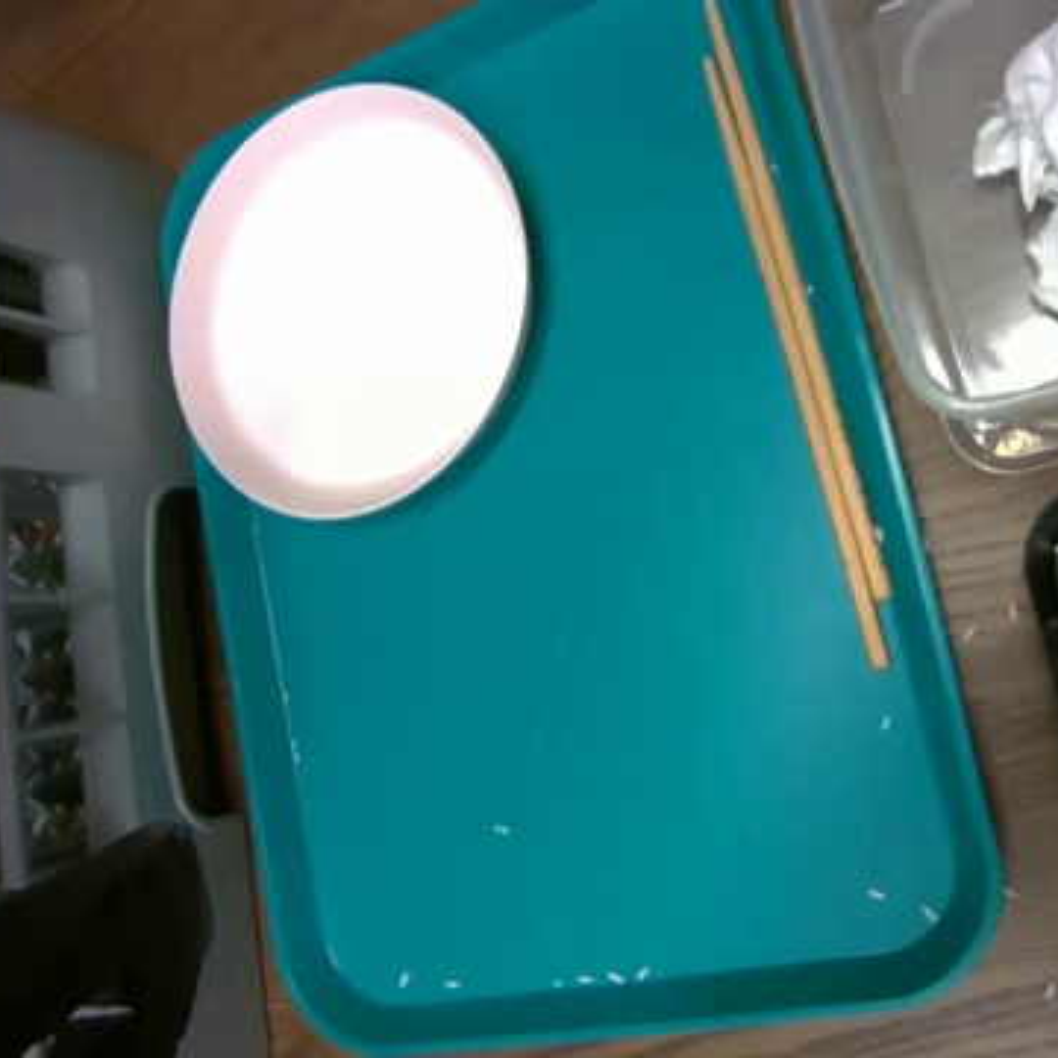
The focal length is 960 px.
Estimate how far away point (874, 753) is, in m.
0.338
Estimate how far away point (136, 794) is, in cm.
39.0
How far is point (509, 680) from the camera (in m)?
0.390
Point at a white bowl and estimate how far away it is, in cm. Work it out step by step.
Pixel: (351, 292)
Endpoints: (349, 89), (349, 515)
Apparent span = 515 − 89 = 426 px
True span ≈ 18.7 cm
Distance from the camera = focal length × true span / apparent span = 960 × 18.7 / 426 = 42.1 cm
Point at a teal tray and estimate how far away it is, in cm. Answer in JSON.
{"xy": [553, 662], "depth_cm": 38.3}
